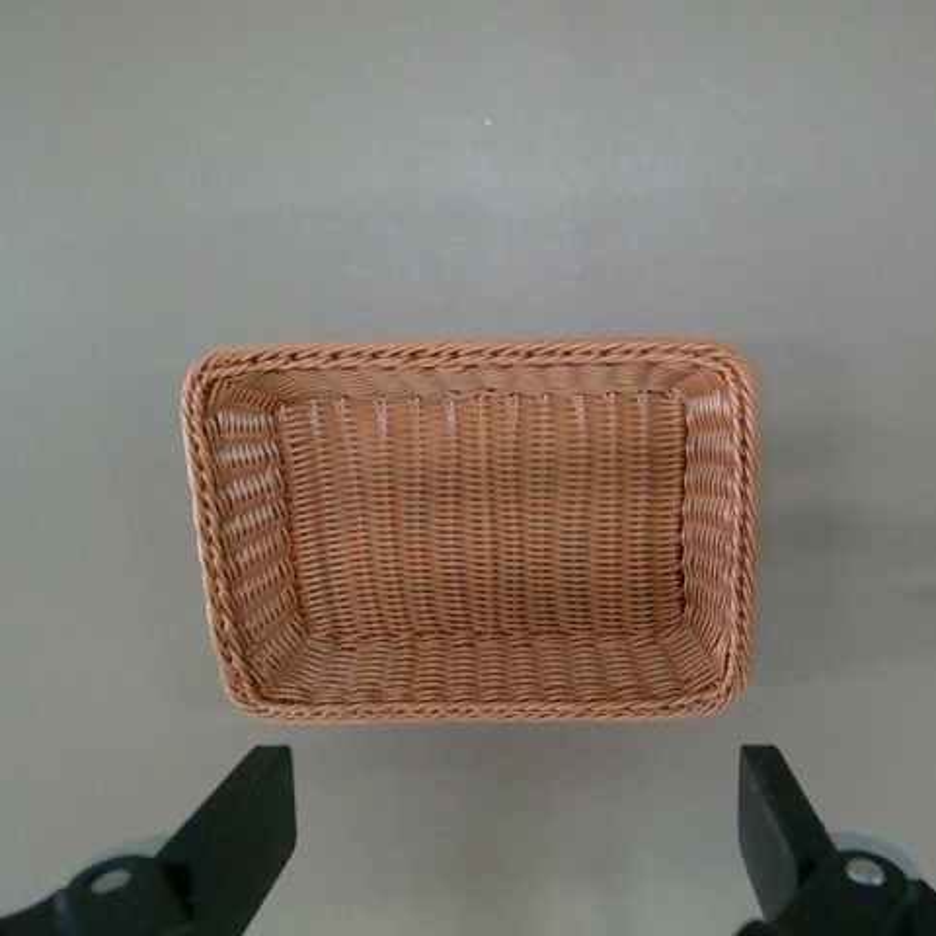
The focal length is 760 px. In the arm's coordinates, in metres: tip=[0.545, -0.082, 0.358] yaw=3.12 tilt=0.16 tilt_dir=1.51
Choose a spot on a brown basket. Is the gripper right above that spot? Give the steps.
Brown basket: at (740, 529)
Spot straight below the gripper: (553, 438)
Gap right in the image ≈ 0.114 m
Gap up in the image ≈ -0.048 m
Image right, in the arm's axes = (cos(yaw), sin(yaw)) = (cos(3.12), sin(3.12)) = (-1.000, 0.022)
Image up, in the arm's axes = (-sin(yaw), cos(yaw)) = (-0.022, -1.000)
Move = gap right × image right + gap up × image up = 0.114 × (-1.000, 0.022) + (-0.048) × (-0.022, -1.000) = (-0.113, 0.051) m
Goal = tip + move = (0.545, -0.082) + (-0.113, 0.051) = (0.432, -0.031) m
Distance to move = √((-0.113)² + 0.051²) = 0.124 m
Lined up (within 0.02 m)? 0.124 ≥ 0.02, so no
